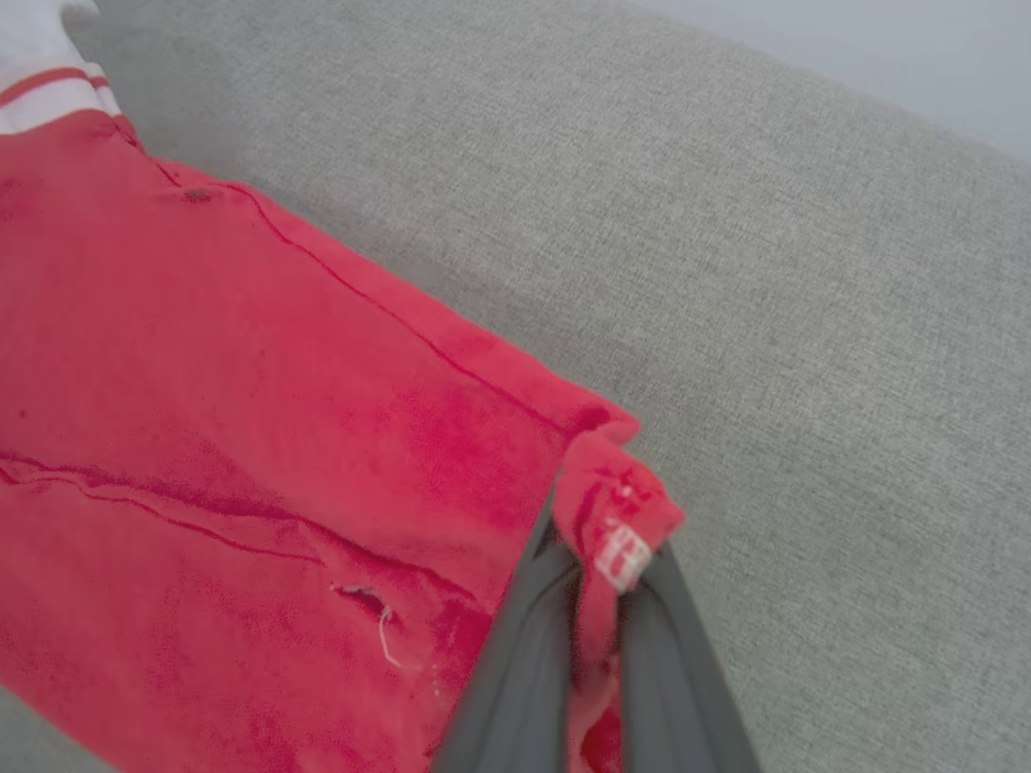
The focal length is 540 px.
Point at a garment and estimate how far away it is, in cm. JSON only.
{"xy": [215, 494], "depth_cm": 19.3}
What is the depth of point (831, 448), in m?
0.20
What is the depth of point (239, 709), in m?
0.17
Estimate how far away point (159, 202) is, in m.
0.22
